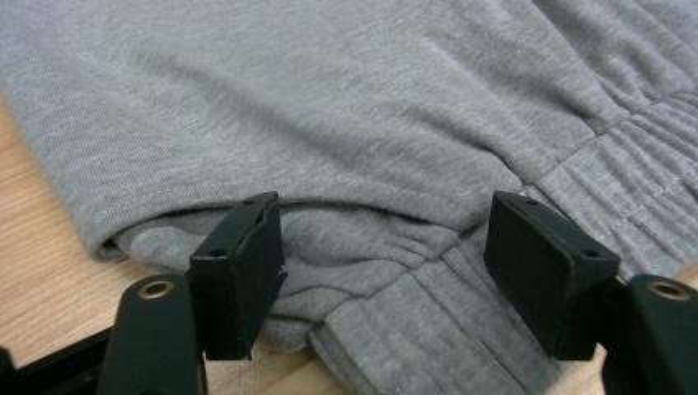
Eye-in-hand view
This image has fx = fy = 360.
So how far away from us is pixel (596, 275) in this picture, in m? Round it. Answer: 0.06
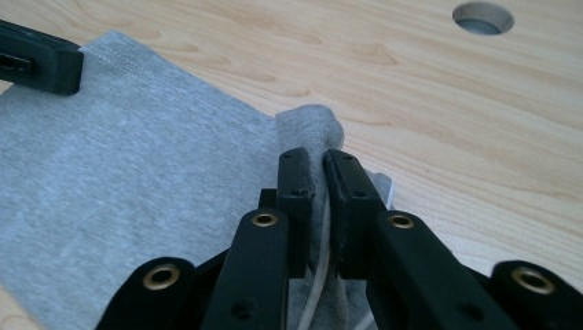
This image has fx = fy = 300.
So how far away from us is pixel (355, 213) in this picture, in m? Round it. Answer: 0.07
